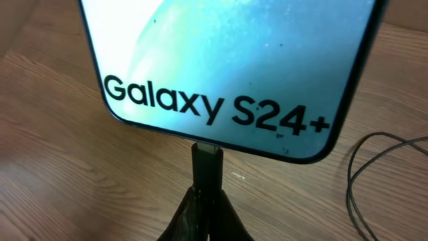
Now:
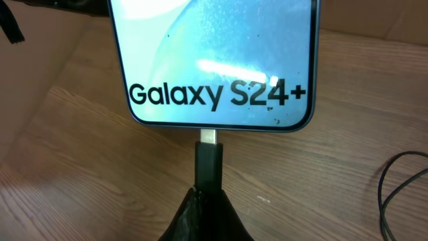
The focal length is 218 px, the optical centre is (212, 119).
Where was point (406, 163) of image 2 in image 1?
[375, 142]
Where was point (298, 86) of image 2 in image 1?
moved
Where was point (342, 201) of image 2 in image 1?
[314, 177]
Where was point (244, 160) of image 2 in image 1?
hidden
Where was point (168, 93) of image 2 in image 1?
moved
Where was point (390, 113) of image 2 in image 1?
[365, 93]
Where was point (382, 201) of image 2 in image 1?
[351, 177]
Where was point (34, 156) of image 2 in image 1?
out of view
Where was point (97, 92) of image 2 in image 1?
[62, 60]
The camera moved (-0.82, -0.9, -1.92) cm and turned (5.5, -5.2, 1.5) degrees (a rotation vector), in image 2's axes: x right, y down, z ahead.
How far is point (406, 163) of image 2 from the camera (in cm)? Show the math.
Same point in image 1: (375, 142)
Lens distortion: small
With the camera's turn undone = (375, 142) rotated by (-5.5, 5.2, -1.5) degrees = (412, 161)
Parallax in x = 412 - 406 = 6 px, too small to triangulate
Depth by eye ≈ 37.3 cm
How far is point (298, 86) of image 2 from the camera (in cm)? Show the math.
Same point in image 1: it moved, so can't triangulate
Depth by eye ≈ 6.9 cm
